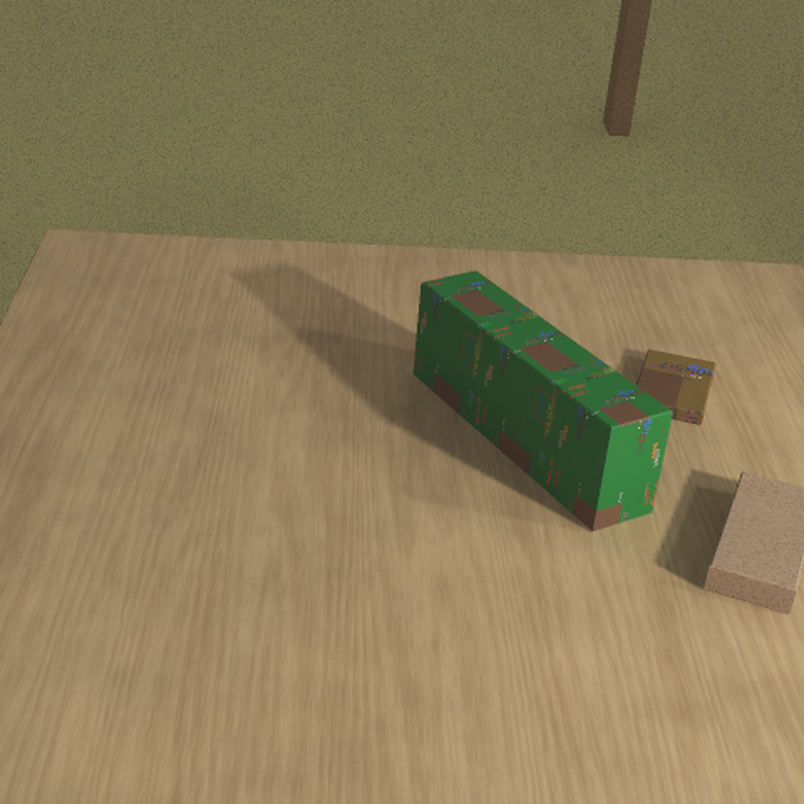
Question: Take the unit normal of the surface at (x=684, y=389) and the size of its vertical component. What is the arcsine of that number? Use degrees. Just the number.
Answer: 90

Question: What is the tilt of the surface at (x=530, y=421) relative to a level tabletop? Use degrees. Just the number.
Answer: 90

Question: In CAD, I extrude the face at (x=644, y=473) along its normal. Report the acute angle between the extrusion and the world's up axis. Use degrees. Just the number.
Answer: 90

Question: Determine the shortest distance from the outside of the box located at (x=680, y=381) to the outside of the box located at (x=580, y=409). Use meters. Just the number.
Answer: 0.049

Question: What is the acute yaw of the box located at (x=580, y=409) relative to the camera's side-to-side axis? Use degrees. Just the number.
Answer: 59

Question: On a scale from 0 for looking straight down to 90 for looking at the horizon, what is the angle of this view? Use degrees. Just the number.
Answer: 59

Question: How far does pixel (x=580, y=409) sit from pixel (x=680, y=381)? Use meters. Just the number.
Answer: 0.140

